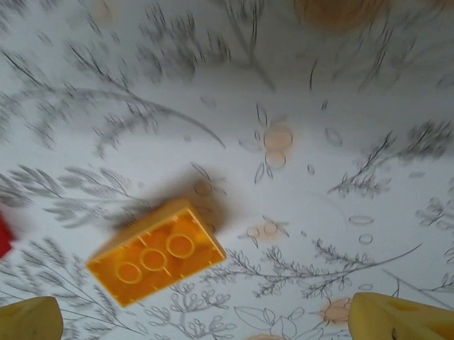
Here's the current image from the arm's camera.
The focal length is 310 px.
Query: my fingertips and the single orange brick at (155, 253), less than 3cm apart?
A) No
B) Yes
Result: A
